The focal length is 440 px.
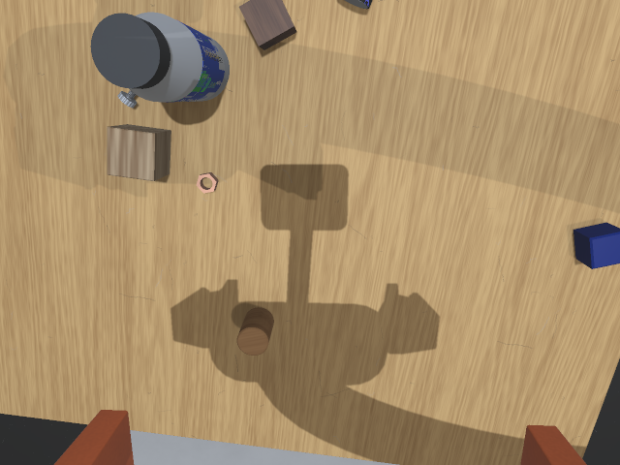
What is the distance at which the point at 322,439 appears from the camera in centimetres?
37.6

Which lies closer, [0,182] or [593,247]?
[593,247]

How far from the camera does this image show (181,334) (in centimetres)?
35.3

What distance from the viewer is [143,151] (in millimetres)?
280

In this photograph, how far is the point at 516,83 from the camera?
0.288 meters

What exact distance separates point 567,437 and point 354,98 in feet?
1.066

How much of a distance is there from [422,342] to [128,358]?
238 millimetres

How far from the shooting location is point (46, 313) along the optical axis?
35.3 centimetres

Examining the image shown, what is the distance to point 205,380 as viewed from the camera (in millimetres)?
364

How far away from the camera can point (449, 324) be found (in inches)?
13.38

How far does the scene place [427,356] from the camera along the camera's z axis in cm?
34.9

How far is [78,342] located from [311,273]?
0.200 m

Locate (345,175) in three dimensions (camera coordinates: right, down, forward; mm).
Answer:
(25, -40, 310)

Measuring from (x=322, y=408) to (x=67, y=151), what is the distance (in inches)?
10.98

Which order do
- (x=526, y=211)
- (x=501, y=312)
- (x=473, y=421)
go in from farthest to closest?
(x=473, y=421)
(x=501, y=312)
(x=526, y=211)

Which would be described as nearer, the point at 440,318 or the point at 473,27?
the point at 473,27

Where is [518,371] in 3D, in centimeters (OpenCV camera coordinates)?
(16.5, 11.0, 34.9)
